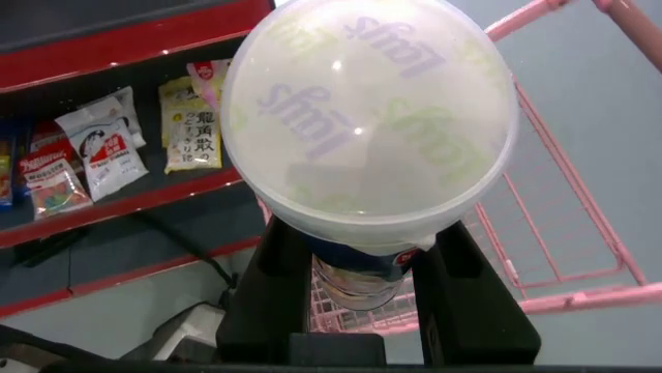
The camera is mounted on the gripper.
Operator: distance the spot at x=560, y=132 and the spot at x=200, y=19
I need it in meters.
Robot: My estimate is 1.53 m.
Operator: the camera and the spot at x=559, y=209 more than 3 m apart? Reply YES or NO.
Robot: NO
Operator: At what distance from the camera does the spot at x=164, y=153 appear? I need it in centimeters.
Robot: Somewhere near 82 cm.
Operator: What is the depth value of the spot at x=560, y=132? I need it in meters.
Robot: The spot at x=560, y=132 sits about 1.46 m away.
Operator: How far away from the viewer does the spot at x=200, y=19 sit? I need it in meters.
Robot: Its depth is about 0.42 m.
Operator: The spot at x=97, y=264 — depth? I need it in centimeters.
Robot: 117 cm or so.
